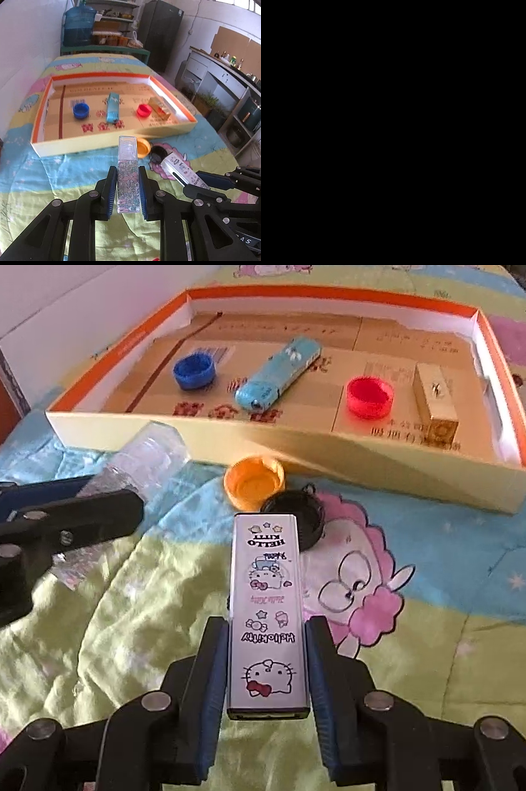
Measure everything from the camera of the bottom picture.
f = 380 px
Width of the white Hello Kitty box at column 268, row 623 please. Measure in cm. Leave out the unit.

2.4

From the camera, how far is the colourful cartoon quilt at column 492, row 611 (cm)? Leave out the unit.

14.9

